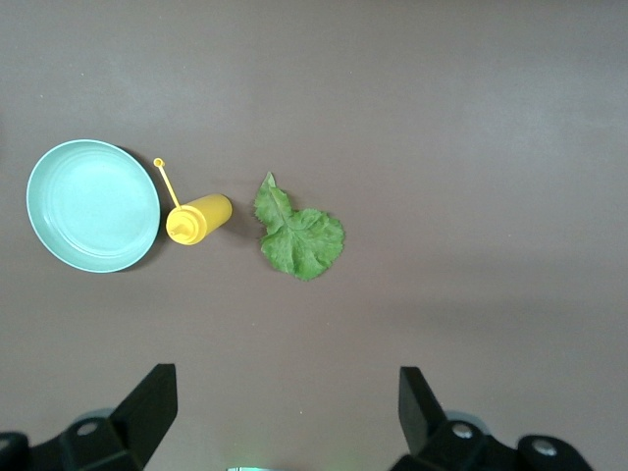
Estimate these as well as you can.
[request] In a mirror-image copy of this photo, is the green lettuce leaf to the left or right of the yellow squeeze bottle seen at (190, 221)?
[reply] Left.
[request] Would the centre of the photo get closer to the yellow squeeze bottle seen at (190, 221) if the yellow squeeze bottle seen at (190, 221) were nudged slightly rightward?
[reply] Yes.
